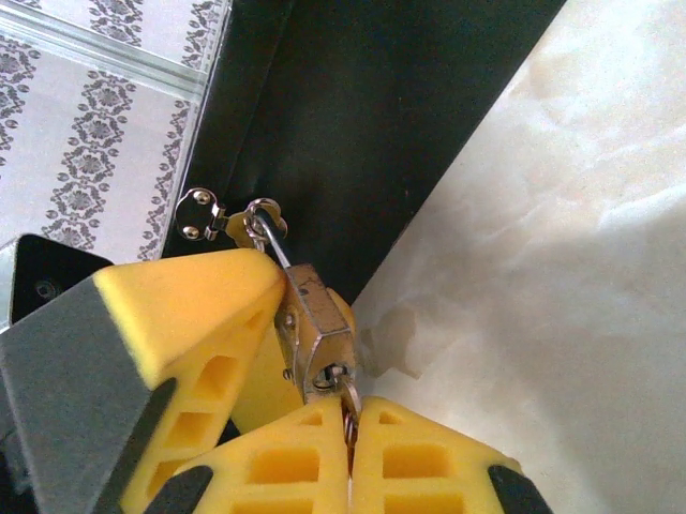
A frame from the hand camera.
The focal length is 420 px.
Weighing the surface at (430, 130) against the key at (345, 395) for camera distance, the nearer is the key at (345, 395).
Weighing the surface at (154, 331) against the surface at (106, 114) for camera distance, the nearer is the surface at (154, 331).
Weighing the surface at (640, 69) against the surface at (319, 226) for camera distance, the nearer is the surface at (640, 69).
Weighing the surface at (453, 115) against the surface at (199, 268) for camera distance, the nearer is the surface at (199, 268).
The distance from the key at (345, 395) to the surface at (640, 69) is ten centimetres.
